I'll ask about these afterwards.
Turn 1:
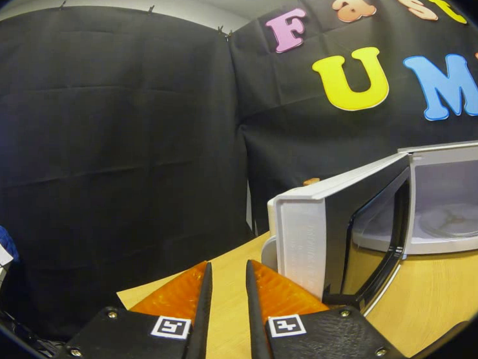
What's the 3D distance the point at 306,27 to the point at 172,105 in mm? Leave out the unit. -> 813
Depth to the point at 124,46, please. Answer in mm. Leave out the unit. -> 660
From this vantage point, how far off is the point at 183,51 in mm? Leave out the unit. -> 860
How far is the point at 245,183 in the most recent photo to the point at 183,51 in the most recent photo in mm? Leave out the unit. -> 857
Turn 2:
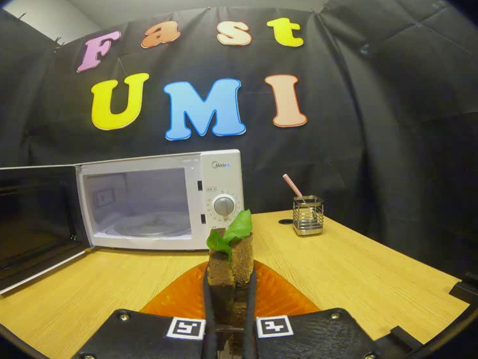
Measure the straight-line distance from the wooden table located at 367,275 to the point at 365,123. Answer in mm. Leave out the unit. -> 715
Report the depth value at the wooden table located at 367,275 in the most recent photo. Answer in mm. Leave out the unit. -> 269
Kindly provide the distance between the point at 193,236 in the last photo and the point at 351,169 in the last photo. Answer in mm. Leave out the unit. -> 708
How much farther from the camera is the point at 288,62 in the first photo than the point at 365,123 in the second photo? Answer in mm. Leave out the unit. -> 145
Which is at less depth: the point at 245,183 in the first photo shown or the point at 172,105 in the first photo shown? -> point at 172,105 in the first photo shown
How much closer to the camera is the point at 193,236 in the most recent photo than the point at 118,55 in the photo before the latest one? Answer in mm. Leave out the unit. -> 202
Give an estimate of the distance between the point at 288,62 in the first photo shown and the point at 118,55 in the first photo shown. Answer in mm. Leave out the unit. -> 796
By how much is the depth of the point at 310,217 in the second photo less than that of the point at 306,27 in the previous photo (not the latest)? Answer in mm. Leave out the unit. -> 235
